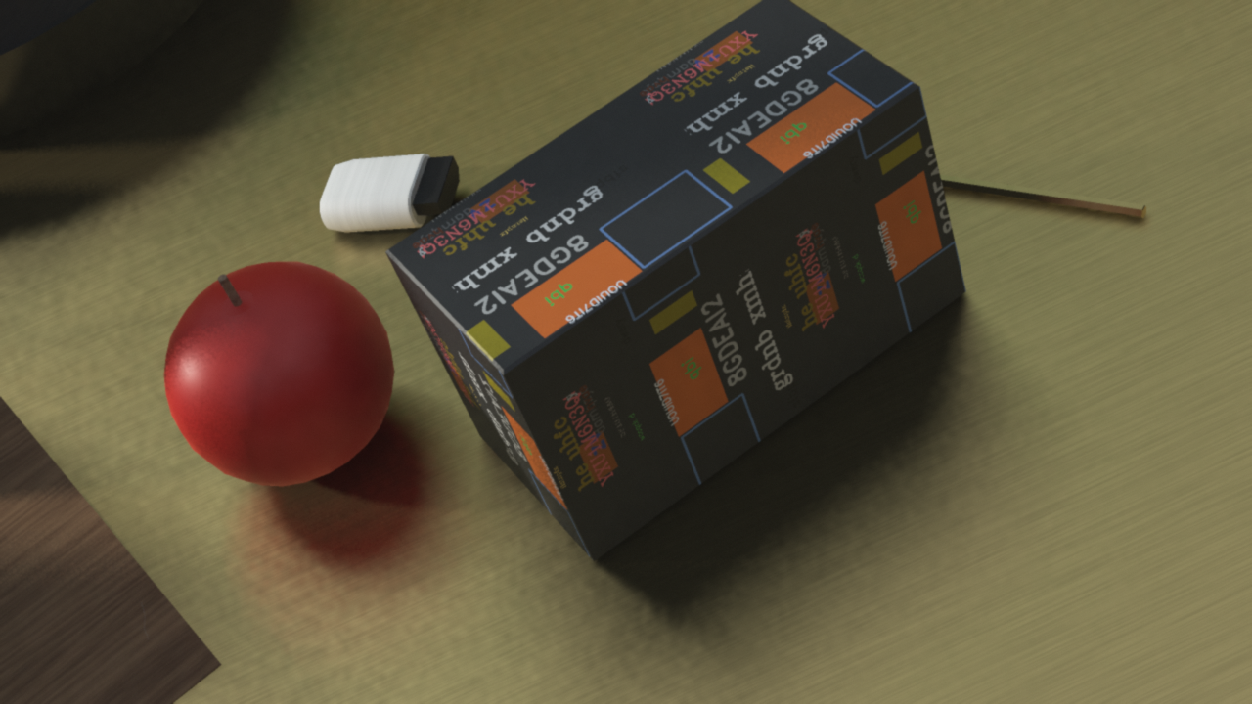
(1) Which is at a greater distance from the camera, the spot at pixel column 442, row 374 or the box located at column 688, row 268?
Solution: the spot at pixel column 442, row 374
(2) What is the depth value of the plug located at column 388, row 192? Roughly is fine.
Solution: 627 millimetres
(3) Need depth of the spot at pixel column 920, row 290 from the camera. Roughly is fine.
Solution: 540 millimetres
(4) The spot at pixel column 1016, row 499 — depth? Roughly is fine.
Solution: 501 millimetres
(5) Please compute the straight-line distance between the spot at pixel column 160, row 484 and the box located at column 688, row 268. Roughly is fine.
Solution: 191 millimetres
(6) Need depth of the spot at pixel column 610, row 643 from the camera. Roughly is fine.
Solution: 506 millimetres
